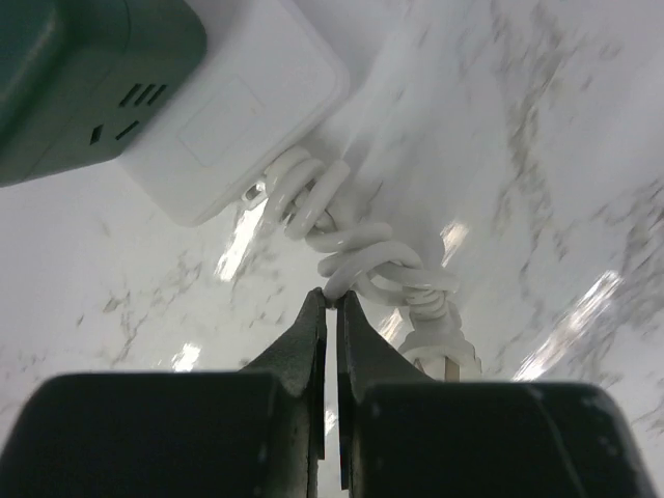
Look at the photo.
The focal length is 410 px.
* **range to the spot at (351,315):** 0.115m
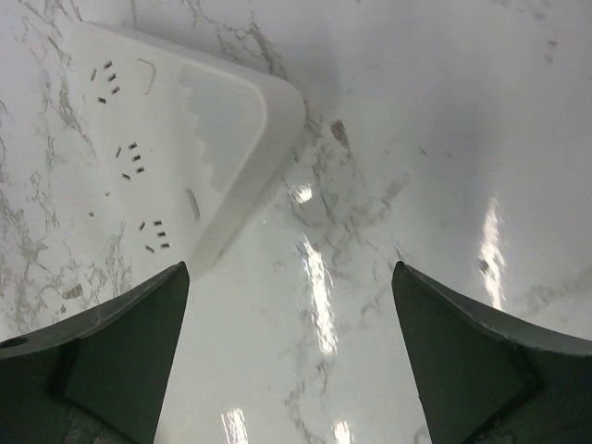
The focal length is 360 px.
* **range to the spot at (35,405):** 0.062m
